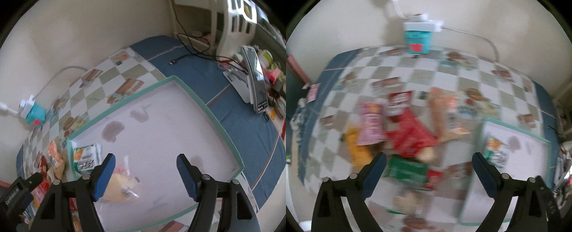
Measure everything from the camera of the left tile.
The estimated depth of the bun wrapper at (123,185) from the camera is 0.148 m.
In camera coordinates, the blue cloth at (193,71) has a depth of 0.245 m.
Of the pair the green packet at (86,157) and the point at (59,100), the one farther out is the point at (59,100).
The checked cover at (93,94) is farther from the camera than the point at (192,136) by 0.107 m.
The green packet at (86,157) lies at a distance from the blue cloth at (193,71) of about 0.321 m.
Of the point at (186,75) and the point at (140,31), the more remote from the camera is the point at (140,31).
